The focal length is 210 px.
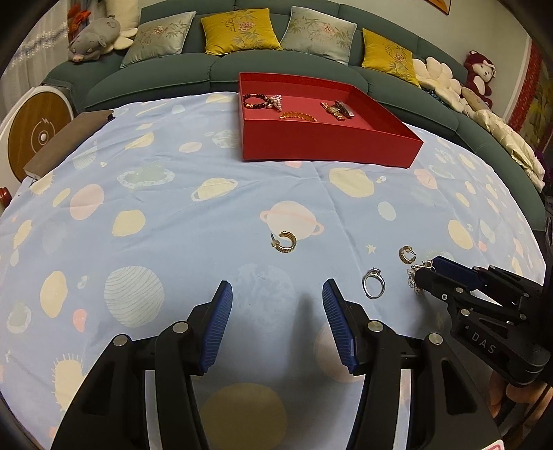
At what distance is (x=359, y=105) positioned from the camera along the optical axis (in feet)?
1.156

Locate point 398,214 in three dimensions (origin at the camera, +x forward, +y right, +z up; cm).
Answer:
(20.4, 13.0, 1.9)

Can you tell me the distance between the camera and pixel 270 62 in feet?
2.334

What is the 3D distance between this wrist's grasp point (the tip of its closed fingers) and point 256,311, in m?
0.022

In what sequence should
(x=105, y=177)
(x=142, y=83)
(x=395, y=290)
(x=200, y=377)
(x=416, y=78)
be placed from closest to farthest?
(x=200, y=377), (x=395, y=290), (x=105, y=177), (x=142, y=83), (x=416, y=78)

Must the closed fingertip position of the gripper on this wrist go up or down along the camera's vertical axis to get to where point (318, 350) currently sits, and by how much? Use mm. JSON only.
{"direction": "down", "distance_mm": 41}

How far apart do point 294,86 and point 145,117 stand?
28.9 centimetres

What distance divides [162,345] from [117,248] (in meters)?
0.124

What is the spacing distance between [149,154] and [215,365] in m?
0.240

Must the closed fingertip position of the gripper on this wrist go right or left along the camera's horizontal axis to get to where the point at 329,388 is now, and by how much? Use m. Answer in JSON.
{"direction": "right", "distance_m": 0.033}

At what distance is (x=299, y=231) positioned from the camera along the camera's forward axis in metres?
0.176

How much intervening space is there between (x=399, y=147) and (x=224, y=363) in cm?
29.4

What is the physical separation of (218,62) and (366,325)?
3.377 feet

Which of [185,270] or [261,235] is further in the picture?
[261,235]

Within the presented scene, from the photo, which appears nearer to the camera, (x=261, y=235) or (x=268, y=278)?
(x=268, y=278)

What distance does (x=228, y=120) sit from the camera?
27.8 centimetres

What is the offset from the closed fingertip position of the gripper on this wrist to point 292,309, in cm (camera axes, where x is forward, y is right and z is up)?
(0.6, 1.0, -1.6)

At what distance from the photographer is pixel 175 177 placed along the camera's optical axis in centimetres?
19.8

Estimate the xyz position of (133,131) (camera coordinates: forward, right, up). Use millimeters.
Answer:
(252, -226, 159)

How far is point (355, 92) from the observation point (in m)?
0.355

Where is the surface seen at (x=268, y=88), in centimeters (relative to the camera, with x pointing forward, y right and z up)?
(34.9, -1.9, 28.0)

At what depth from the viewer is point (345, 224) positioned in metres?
0.186

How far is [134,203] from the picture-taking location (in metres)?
0.172

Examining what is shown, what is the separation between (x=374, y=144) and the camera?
224 millimetres

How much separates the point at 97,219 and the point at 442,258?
1.093 feet

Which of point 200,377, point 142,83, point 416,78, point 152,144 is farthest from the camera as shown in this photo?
point 416,78

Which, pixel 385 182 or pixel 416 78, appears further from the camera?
pixel 416 78
